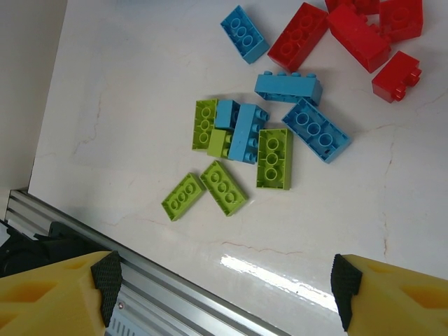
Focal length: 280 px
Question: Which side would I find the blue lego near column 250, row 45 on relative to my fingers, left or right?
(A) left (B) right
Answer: B

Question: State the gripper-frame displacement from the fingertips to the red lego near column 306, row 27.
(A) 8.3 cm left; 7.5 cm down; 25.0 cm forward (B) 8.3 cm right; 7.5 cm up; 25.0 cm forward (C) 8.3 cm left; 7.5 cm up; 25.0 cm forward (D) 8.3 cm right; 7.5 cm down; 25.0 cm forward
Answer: B

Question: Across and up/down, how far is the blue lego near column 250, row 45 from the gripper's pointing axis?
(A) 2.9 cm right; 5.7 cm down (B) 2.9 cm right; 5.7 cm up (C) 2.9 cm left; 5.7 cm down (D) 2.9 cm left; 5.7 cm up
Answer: B

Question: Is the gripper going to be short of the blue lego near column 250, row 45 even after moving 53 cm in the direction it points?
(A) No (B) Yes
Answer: A

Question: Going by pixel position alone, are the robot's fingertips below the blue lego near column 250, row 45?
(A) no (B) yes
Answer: B

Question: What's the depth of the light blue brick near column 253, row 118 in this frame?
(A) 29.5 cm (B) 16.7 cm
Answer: A

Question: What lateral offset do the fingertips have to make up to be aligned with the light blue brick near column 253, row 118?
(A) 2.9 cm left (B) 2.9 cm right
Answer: B

